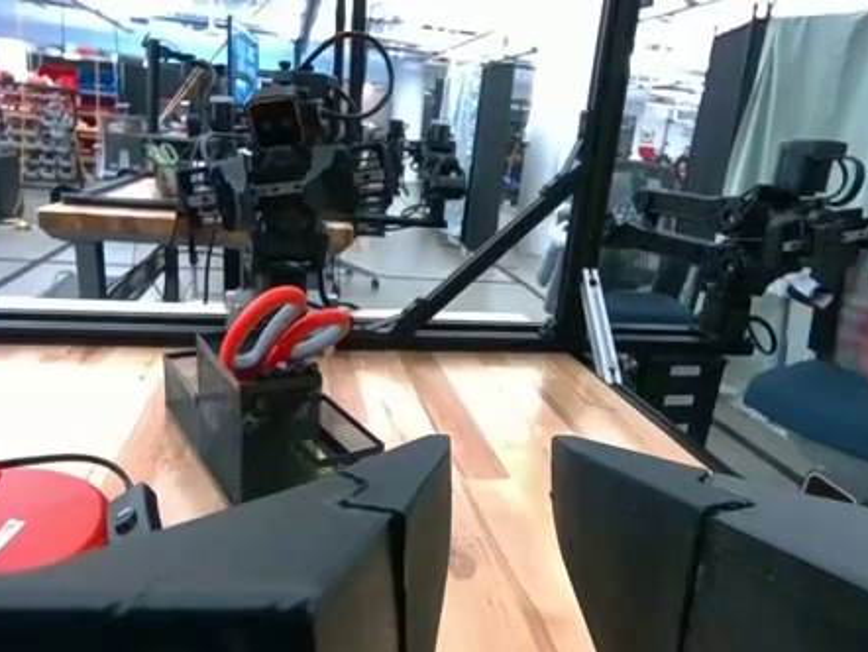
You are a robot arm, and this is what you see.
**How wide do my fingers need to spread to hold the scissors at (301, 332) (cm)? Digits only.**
4.9

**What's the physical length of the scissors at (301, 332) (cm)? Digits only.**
7.3

